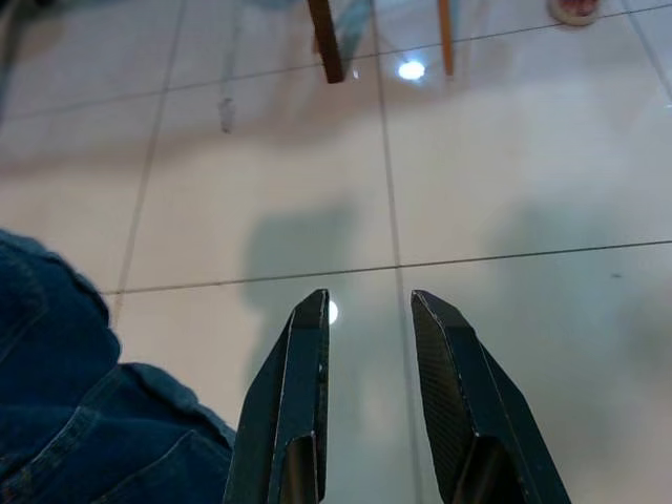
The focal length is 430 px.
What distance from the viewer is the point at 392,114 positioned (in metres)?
0.93

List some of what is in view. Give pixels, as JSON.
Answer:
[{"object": "jeans", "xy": [74, 411]}]

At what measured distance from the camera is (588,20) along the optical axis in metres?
0.94

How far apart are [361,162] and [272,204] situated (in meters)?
0.21

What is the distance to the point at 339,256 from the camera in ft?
2.69

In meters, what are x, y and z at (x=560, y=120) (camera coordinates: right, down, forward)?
(0.451, -0.253, 0.855)

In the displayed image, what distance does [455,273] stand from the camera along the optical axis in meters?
0.77

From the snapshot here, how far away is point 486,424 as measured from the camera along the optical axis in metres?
0.07

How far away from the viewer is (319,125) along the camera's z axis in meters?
0.96

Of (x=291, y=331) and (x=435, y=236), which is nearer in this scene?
(x=291, y=331)

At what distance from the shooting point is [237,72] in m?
1.08

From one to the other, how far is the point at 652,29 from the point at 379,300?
0.82 m

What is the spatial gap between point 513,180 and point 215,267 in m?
0.61

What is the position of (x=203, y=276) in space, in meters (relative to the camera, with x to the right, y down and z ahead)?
(-0.264, 0.060, 0.857)

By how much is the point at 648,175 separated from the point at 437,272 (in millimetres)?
435

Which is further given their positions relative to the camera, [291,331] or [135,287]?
[135,287]

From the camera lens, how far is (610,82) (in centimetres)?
87.0
